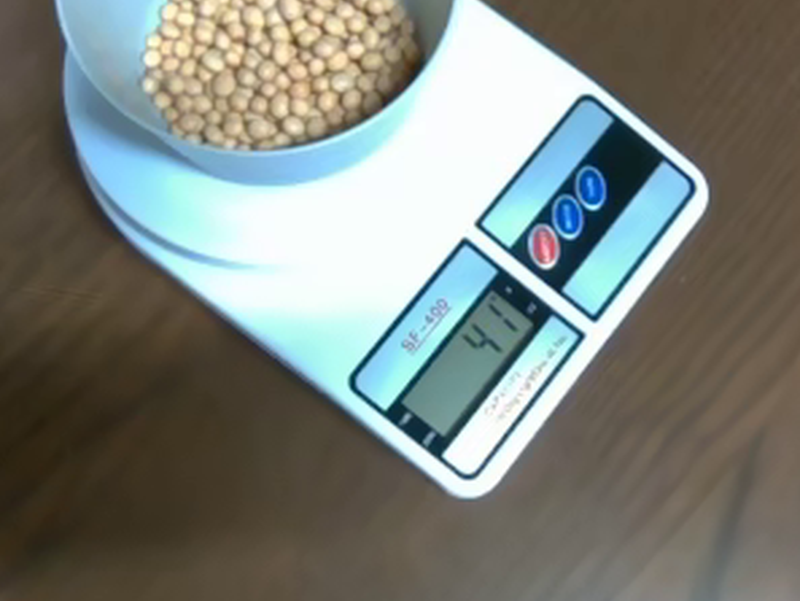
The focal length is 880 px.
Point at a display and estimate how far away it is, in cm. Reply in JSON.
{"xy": [467, 362], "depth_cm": 30.6}
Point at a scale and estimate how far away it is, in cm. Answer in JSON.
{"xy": [432, 276], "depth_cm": 30.8}
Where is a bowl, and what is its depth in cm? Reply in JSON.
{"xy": [103, 6], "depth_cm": 27.1}
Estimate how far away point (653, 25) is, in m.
0.36
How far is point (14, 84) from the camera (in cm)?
33.7
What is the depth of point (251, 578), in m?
0.31
